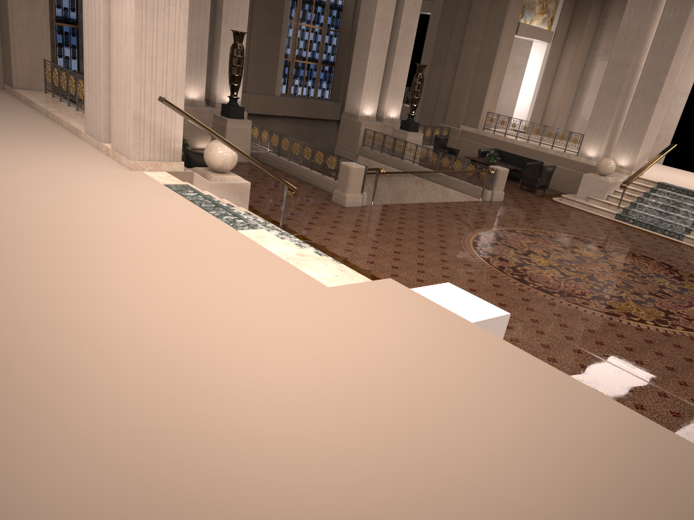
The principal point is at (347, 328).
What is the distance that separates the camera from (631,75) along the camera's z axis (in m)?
16.5

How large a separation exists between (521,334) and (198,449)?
5.47 metres

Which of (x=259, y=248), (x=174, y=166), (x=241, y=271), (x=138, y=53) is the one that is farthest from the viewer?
(x=174, y=166)

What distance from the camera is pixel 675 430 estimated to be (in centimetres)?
595

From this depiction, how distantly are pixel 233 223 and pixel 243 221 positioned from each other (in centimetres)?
16

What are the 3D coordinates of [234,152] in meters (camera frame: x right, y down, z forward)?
(-1.67, -2.60, 8.82)

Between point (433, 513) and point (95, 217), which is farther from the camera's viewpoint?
point (95, 217)

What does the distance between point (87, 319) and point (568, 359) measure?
5360mm

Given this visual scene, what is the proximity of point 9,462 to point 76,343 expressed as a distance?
3.75ft

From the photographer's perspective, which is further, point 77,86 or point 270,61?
point 270,61

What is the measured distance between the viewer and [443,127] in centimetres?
2062

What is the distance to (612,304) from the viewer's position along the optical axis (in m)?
9.25

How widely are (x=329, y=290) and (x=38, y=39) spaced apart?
9911mm

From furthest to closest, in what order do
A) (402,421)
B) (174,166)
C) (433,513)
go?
1. (174,166)
2. (402,421)
3. (433,513)

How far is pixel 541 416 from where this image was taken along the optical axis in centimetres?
381

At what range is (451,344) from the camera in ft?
15.0

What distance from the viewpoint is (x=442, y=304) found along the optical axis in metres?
5.74

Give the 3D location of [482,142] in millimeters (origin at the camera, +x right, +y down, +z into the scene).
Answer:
(4573, -6295, 20194)

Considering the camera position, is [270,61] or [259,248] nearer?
[259,248]

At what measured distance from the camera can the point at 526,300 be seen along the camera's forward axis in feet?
28.6

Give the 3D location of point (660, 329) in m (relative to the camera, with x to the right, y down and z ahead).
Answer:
(4.51, 0.01, 8.58)

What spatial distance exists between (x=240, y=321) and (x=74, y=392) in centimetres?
137

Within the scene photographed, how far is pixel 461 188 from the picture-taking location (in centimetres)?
1545
